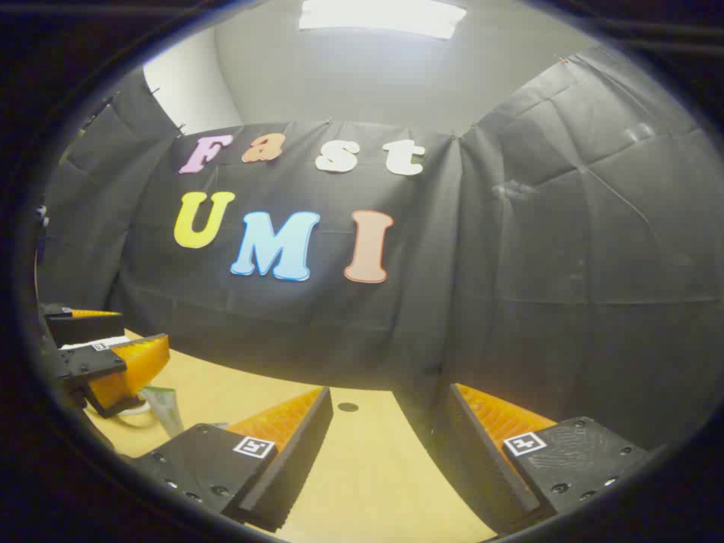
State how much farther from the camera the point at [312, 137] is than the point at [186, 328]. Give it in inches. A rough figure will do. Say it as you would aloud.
Eight inches
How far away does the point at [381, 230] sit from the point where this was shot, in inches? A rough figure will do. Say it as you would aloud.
Thirty-six inches
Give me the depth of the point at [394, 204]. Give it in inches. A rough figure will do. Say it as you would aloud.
Thirty-seven inches
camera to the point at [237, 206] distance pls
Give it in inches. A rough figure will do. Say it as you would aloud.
Thirty-eight inches
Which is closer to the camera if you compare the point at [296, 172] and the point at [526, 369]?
The point at [526, 369]
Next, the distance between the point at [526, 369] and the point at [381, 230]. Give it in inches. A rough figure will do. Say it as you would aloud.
Thirty inches
